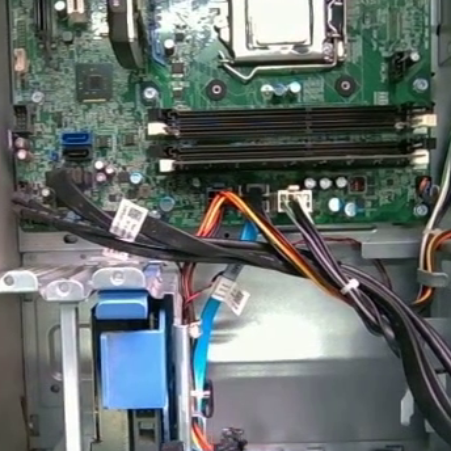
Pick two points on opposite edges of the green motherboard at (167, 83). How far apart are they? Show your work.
Physical size ≈ 24.3 cm
Opposite edges: (13, 83), (429, 83)
Size in the image = 429 − 13 = 416 px
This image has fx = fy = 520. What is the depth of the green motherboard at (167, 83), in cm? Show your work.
Depth = focal length × physical size / size in the image = 520 × 24.3 / 416 = 30.4 cm
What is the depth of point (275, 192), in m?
0.291
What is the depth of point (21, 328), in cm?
32.8
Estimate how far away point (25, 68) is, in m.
0.304
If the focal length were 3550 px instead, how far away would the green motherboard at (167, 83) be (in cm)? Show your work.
Depth = focal length × physical size / size in the image = 3550 × 24.3 / 416 = 207.4 cm
